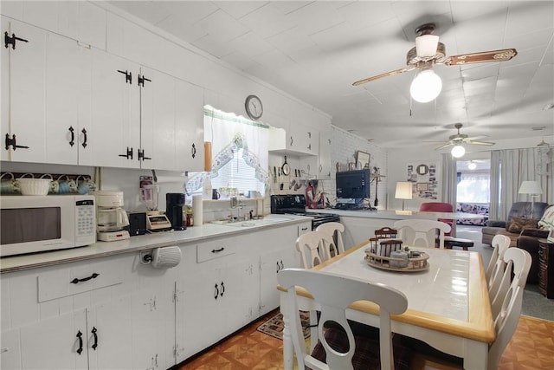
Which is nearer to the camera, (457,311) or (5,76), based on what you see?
(457,311)

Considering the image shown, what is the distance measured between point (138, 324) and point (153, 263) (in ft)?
1.22

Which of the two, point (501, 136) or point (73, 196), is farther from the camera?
point (501, 136)

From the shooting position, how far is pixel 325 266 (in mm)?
1693

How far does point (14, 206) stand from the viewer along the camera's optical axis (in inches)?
53.7

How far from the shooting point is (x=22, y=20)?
1.48m

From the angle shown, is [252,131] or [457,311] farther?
[252,131]

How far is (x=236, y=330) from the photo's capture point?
2.34 metres

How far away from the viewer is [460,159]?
7.62 metres

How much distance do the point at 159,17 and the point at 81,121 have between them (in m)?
0.95

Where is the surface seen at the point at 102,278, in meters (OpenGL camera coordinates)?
(-0.96, -0.52, -1.51)

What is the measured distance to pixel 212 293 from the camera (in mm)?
2115

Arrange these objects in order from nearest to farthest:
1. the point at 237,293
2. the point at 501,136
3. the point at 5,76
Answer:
the point at 5,76 → the point at 237,293 → the point at 501,136

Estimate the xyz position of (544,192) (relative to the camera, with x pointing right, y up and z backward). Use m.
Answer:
(6.29, -0.18, -6.44)

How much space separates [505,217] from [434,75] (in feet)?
22.6

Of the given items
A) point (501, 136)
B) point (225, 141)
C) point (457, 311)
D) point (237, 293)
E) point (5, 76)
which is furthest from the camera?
point (501, 136)

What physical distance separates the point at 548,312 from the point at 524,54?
8.50 feet

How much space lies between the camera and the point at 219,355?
2062mm

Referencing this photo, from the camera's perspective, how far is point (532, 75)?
2.95 metres

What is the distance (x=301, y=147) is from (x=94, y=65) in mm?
2540

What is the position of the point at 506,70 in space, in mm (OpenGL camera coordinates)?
(2396, 1191, -2852)

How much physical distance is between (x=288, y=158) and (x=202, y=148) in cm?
181

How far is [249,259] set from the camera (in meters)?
2.47
